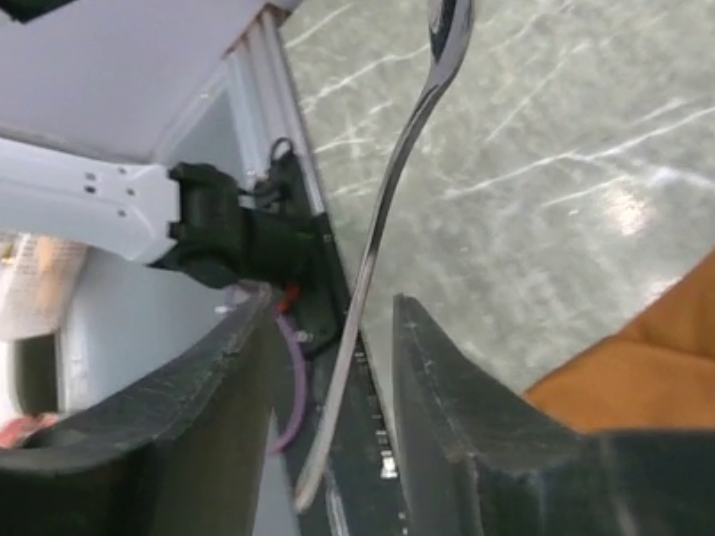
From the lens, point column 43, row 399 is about 1057 millimeters away.
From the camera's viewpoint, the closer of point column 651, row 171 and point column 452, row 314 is point column 651, row 171.
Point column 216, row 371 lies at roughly 100 millimeters from the camera.
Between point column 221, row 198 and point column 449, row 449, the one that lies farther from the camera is point column 221, row 198.
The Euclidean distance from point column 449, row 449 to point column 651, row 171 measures 388 millimeters.
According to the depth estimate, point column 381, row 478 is 533 millimeters from the camera.
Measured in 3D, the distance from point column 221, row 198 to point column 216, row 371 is 470 millimeters.
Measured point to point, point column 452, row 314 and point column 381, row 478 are 136 millimeters apart.
